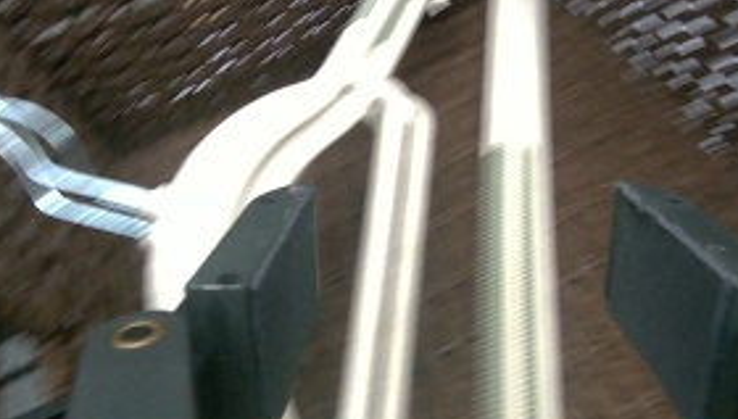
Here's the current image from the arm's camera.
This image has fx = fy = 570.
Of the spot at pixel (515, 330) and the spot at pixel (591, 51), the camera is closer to the spot at pixel (515, 330).
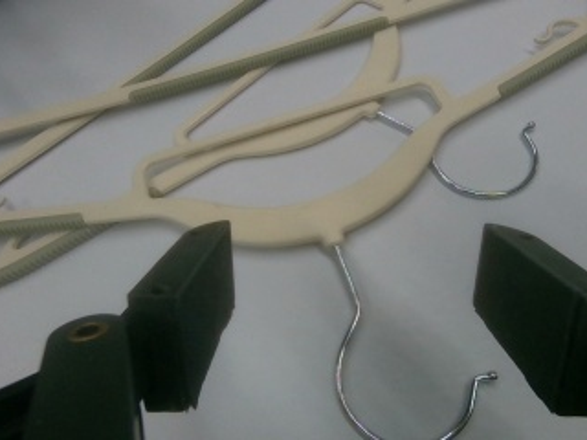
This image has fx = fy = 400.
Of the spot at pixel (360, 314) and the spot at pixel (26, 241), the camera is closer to the spot at pixel (360, 314).
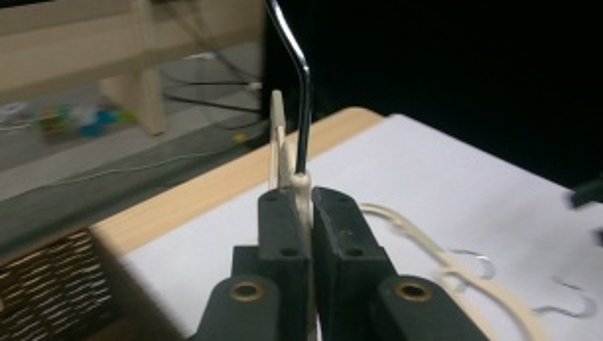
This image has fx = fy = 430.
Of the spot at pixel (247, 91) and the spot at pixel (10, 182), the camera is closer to the spot at pixel (10, 182).
